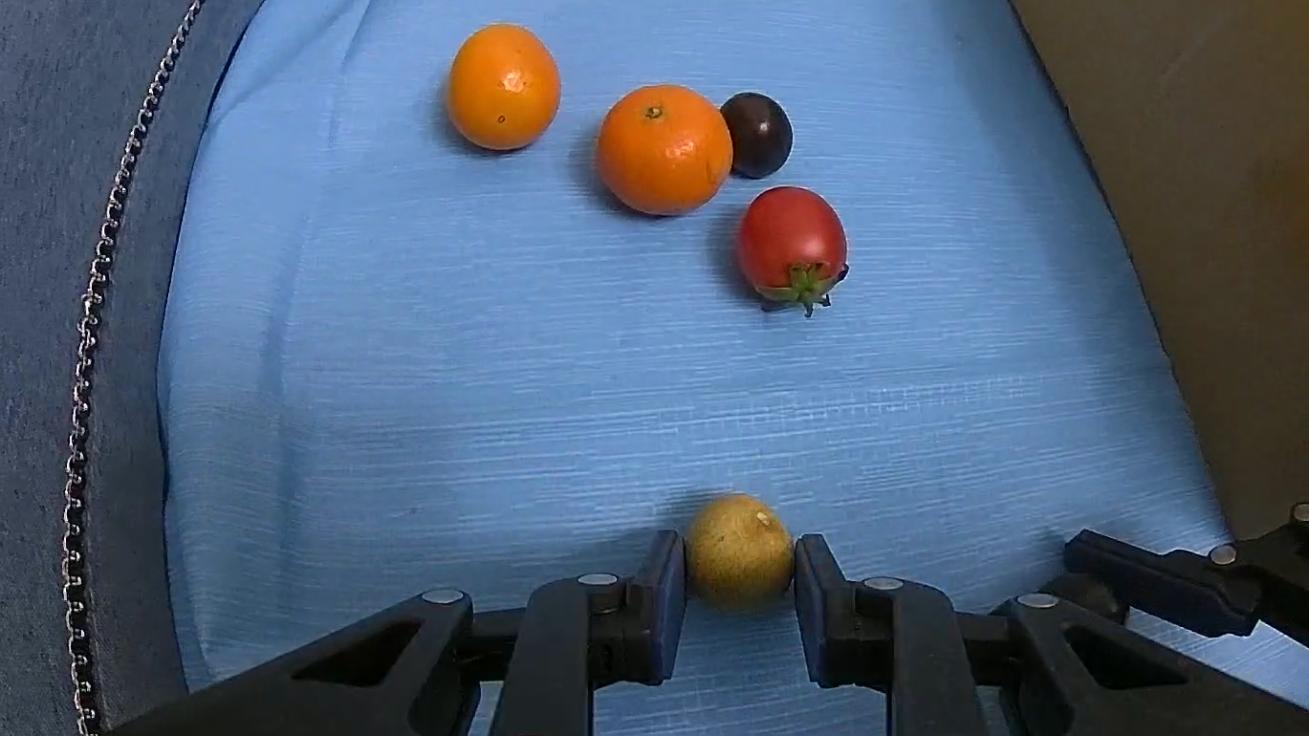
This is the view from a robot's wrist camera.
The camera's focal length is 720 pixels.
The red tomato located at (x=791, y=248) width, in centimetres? 3.2
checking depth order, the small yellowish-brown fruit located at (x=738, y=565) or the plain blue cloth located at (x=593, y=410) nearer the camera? small yellowish-brown fruit
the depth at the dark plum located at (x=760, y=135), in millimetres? 211
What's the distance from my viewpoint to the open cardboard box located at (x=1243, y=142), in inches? 7.1
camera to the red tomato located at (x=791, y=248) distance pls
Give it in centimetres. 19.1
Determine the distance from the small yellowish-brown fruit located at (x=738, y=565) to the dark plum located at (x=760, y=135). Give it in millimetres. 131
